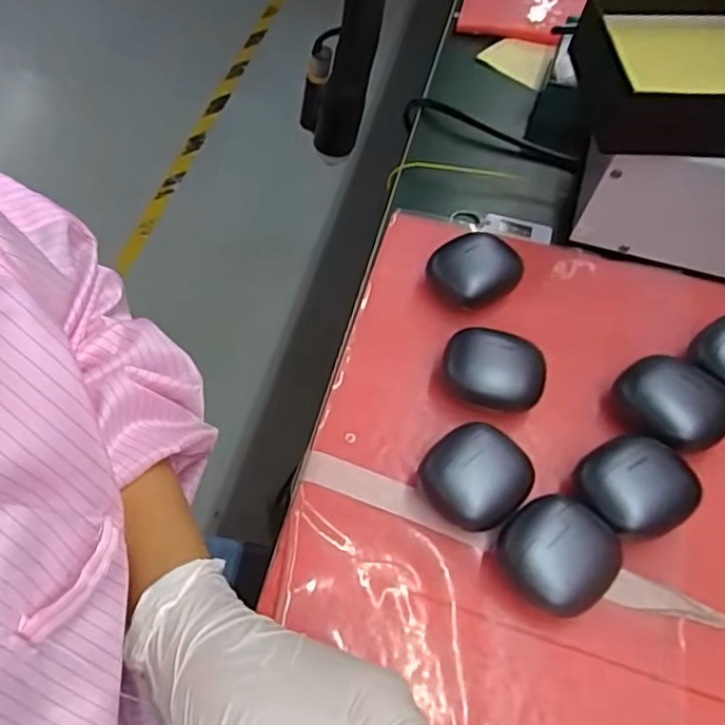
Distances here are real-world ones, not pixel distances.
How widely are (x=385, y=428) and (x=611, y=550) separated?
0.128 m

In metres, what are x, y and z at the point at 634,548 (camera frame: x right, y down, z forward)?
(0.132, 0.096, 0.360)

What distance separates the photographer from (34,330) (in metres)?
0.172

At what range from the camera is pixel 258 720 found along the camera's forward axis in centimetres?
19.4

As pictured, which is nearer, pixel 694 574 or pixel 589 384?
pixel 694 574

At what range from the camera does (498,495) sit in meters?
0.349

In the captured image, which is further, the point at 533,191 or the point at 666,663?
the point at 533,191

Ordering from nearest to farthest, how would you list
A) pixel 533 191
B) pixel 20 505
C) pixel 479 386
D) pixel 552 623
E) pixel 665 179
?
1. pixel 20 505
2. pixel 552 623
3. pixel 479 386
4. pixel 665 179
5. pixel 533 191

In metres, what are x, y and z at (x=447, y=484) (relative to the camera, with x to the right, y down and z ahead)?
(0.039, 0.064, 0.346)

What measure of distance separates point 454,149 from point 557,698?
417 millimetres

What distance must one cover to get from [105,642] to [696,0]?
0.490 metres

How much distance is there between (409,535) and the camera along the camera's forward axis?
354 mm

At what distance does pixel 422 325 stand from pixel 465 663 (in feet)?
0.665

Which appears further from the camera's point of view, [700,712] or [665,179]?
[665,179]

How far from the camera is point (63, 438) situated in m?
0.182

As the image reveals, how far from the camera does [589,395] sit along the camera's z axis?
0.425 metres

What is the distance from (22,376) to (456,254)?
310mm

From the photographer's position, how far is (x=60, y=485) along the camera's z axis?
18.5 cm

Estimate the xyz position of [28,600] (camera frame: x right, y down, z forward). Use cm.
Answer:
(-10.8, 7.7, 18.7)

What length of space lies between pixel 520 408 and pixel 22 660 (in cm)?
28.8

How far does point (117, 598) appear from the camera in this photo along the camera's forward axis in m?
0.210

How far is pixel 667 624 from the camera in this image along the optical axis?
34.9 centimetres

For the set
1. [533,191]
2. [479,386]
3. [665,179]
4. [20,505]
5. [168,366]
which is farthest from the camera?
[533,191]
